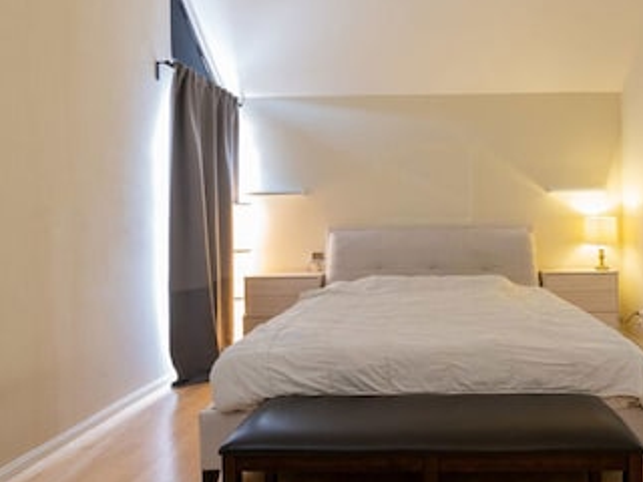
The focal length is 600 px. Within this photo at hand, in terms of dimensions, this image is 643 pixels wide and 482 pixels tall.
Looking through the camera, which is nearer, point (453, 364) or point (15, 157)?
point (453, 364)

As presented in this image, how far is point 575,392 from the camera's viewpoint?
2.16 m

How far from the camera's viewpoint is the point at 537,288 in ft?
13.3

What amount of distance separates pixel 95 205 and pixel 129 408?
1.17 meters

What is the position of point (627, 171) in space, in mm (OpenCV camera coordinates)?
(2553, -578, 4578)

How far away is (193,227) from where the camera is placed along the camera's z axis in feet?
13.6

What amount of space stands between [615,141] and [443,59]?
5.38 ft

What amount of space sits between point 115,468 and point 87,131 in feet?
5.40

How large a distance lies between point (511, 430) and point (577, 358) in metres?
0.58

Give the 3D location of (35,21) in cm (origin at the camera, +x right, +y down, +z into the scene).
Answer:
(-123, -98, 291)

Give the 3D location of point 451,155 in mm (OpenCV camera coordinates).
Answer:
(1115, -726, 4918)

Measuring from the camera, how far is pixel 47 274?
9.78 feet

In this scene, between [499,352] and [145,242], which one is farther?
[145,242]

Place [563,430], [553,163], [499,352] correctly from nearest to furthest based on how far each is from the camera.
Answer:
[563,430] → [499,352] → [553,163]

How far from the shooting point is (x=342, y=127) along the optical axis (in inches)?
200

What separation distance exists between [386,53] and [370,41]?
0.16m

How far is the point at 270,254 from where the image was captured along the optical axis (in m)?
5.21

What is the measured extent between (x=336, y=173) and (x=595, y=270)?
2303 millimetres

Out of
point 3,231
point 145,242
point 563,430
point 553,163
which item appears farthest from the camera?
point 553,163

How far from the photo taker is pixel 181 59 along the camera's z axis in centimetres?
456

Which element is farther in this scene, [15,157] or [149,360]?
[149,360]

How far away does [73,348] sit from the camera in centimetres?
319

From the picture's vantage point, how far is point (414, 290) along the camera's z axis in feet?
12.9
